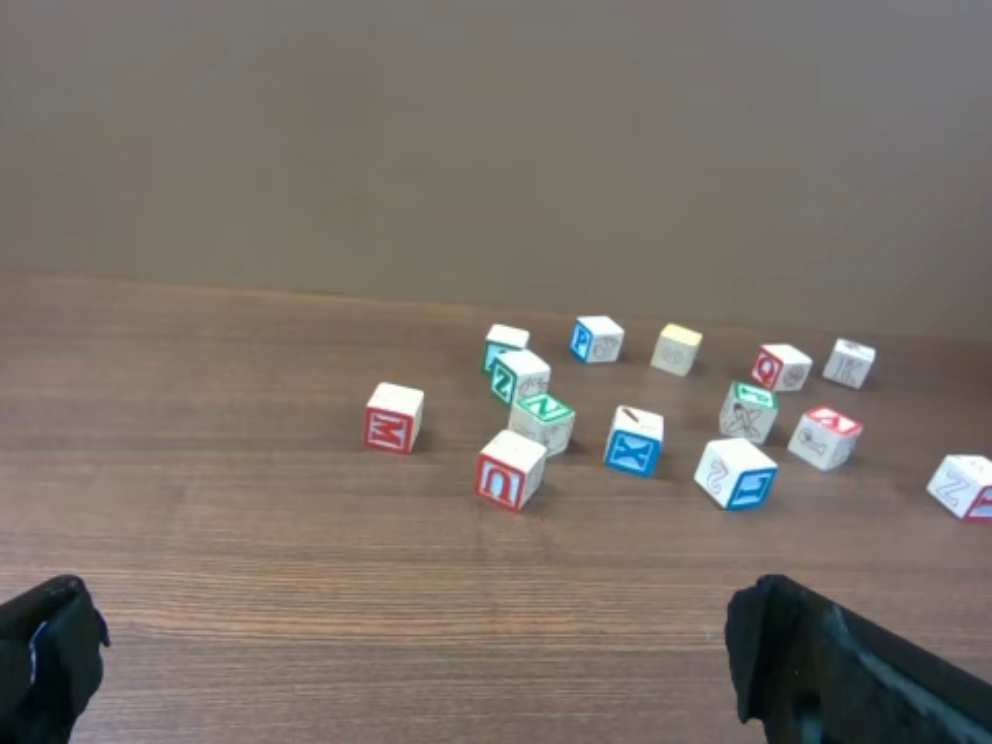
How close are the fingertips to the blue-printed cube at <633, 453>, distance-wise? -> approx 13.9 inches
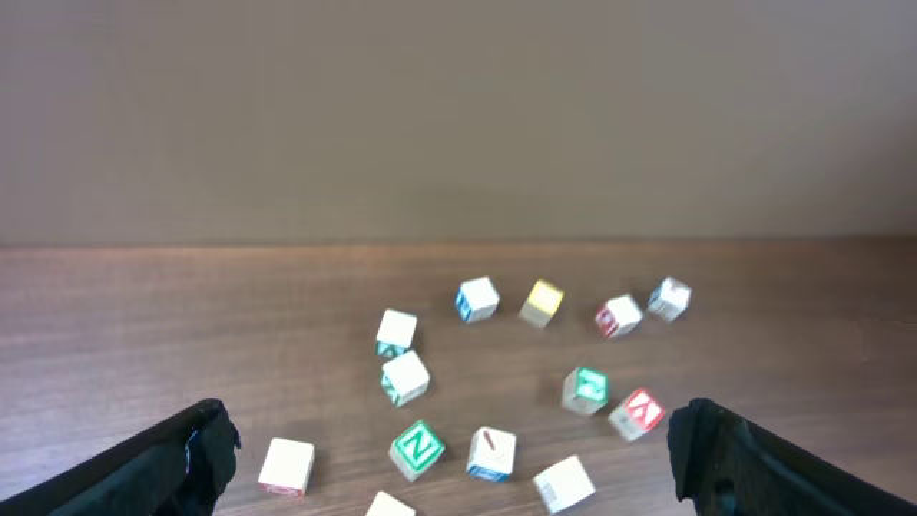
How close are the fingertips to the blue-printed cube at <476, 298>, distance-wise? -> approx 13.9 inches
